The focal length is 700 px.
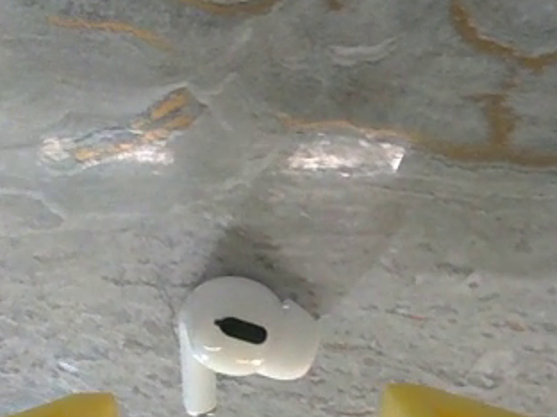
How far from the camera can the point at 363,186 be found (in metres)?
0.105

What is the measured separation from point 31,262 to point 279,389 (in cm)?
5.1

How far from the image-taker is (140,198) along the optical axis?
11.3cm

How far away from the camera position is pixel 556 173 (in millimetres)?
98

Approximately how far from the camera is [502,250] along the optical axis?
0.107m

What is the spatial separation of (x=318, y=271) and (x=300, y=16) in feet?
0.140

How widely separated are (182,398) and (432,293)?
5.4cm

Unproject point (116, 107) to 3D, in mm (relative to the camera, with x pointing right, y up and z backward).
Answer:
(-24, 15, -104)

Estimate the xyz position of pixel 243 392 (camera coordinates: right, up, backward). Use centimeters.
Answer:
(-0.7, -3.5, -13.4)

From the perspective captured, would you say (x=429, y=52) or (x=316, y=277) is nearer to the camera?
(x=429, y=52)

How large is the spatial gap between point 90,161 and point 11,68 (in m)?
0.019

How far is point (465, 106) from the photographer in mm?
95

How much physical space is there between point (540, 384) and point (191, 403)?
6.2cm

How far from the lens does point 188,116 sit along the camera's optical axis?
4.05 inches

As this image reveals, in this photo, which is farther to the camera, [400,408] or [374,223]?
[374,223]

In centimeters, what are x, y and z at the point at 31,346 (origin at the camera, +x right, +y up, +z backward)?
(-4.9, -2.7, -13.7)

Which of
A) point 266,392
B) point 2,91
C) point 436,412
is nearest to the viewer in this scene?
point 436,412

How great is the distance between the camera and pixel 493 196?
0.335ft

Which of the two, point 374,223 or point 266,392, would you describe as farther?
point 266,392

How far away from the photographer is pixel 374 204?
106 millimetres

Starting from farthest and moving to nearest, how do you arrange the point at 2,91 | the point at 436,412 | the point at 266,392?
the point at 266,392, the point at 2,91, the point at 436,412

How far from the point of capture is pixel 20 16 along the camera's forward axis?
0.098 meters

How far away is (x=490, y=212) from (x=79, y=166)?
0.064 metres
